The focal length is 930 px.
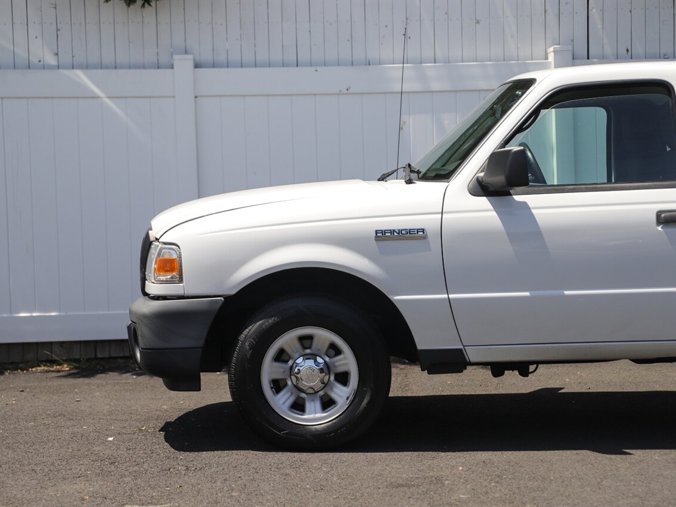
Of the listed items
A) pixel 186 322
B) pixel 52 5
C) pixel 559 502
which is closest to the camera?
pixel 559 502

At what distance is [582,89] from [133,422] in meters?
3.26

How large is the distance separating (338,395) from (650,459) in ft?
5.26

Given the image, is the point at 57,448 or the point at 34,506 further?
the point at 57,448

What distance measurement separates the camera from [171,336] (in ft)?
15.7

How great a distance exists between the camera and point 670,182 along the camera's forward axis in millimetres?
4831

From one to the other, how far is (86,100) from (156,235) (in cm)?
305

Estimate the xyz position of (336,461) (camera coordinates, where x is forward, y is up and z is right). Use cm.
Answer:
(469, -105, -1)

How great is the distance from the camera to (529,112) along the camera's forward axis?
4879 mm

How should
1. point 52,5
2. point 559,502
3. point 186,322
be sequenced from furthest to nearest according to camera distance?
point 52,5, point 186,322, point 559,502

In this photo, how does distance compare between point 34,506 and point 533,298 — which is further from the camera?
point 533,298

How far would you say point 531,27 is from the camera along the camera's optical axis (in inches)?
312

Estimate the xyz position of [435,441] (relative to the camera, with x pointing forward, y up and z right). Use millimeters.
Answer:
(5127, -1037, 541)

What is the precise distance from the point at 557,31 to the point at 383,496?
5111 millimetres

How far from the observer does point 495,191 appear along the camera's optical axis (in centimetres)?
478

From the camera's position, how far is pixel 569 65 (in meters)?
7.78

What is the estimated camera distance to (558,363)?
4.88 meters

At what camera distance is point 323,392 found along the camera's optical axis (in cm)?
486

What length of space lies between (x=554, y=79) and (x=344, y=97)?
306 centimetres

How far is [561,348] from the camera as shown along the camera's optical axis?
4.85 meters

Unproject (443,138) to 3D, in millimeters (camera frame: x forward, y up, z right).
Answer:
(5553, 687, 632)

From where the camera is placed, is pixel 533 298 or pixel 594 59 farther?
pixel 594 59

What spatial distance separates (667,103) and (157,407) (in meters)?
3.66
